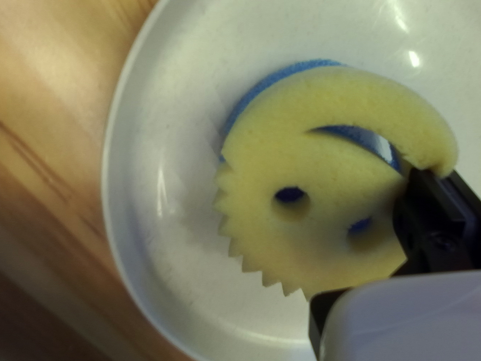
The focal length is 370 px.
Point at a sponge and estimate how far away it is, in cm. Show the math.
Position in the image: (308, 193)
Edges: (265, 285), (376, 74)
Size in the image = √((376 - 265)² + (285 - 74)²) = 238 px
Real size ≈ 9.8 cm
Distance from the camera = focal length · real size / size in the image = 370 · 9.8 / 238 = 15.2 cm
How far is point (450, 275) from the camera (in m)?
0.080
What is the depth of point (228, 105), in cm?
16.6
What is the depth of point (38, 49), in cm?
14.0
